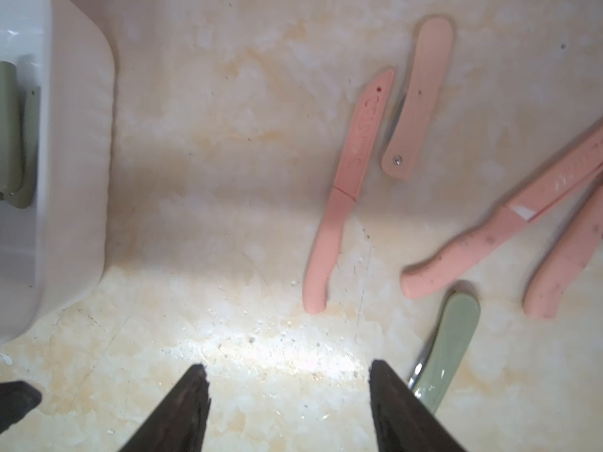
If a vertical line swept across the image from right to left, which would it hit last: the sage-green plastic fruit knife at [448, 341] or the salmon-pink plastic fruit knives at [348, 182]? the salmon-pink plastic fruit knives
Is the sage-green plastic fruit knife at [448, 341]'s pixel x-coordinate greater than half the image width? yes
